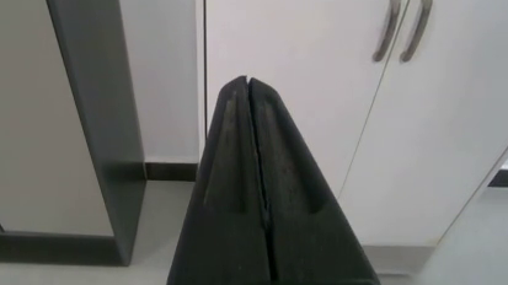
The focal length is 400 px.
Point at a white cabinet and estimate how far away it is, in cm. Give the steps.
Position in the image: (315, 42)
Edge pixels: (206, 71), (380, 76)
Span in the image = sqrt((380 - 206)^2 + (76 - 71)^2) = 174 px
Physical span ≈ 19.4 cm
Distance from the camera = focal length * physical span / span in the image = 400 * 19.4 / 174 = 44.6 cm
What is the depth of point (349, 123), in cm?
49.3
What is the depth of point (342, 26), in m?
0.41
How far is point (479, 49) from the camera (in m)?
0.42
